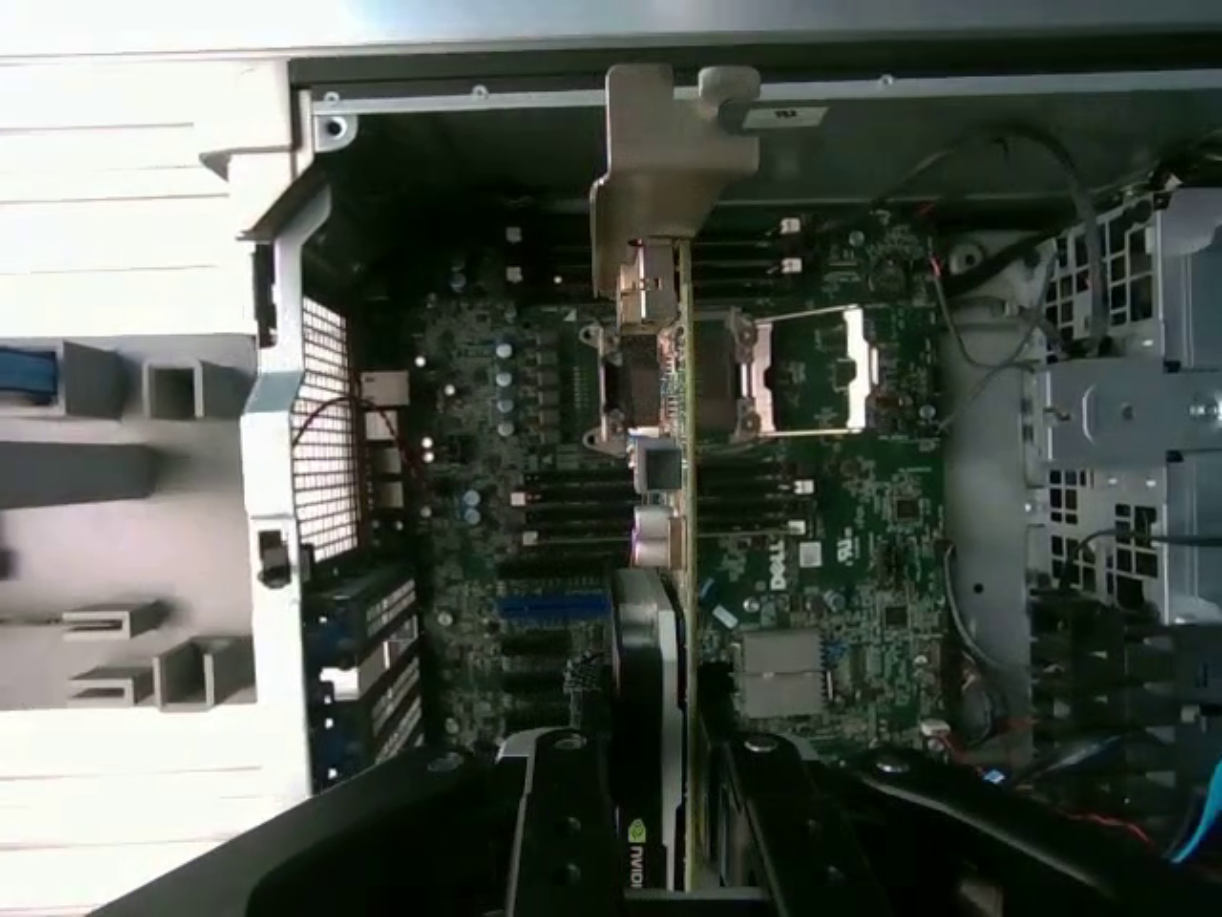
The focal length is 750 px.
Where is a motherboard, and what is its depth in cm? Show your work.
Location: (804, 383)
Edge pixels: (371, 485), (942, 485)
Size in pixels = 942 - 371 = 571 px
Actual size ~ 30.5 cm
Depth = focal length * actual size / size in pixels = 750 * 30.5 / 571 = 40.1 cm
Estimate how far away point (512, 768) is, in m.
0.106
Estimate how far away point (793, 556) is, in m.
0.408
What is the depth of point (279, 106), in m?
0.249
